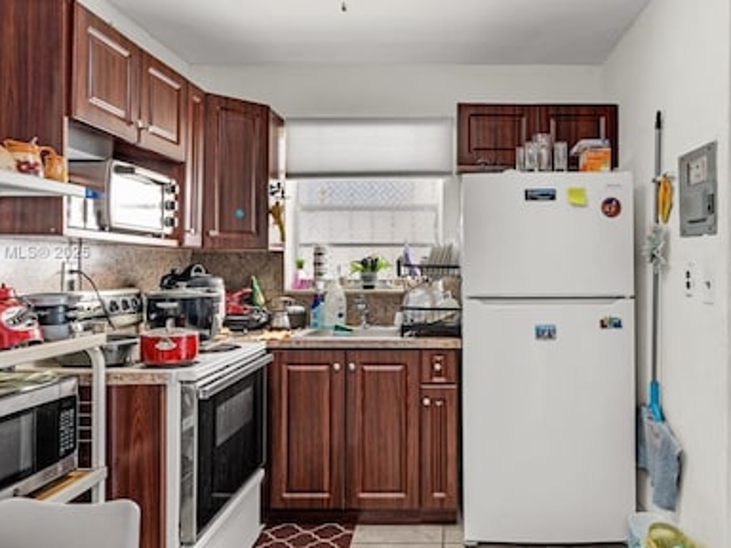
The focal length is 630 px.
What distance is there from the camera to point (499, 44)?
11.1 feet

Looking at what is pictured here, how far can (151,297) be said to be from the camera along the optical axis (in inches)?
124

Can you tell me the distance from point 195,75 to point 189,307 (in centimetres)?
165

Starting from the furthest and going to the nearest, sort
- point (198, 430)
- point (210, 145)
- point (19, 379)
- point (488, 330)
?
point (210, 145) > point (488, 330) > point (198, 430) > point (19, 379)

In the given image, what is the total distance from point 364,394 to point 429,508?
65 cm

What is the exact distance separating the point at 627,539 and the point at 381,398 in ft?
4.25

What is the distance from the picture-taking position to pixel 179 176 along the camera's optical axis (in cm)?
325

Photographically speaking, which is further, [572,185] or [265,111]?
[265,111]

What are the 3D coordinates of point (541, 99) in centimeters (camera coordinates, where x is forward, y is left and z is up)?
(377, -109, 108)

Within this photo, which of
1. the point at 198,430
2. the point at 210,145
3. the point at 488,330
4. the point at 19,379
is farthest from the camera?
the point at 210,145

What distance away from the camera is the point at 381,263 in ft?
12.8

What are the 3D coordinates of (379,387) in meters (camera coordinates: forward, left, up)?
(3.18, -0.08, -0.56)

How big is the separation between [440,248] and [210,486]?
69.7 inches

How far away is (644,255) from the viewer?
281cm

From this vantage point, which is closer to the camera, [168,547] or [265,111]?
[168,547]

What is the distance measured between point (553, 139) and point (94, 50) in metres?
2.26

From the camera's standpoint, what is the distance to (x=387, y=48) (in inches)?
140

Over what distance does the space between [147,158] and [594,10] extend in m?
2.24

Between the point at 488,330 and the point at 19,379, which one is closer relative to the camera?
the point at 19,379

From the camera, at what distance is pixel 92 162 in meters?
2.52

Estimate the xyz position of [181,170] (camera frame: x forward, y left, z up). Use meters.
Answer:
(3.25, 0.88, 0.51)

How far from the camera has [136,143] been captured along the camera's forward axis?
2754mm

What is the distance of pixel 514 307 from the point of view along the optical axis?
2849mm
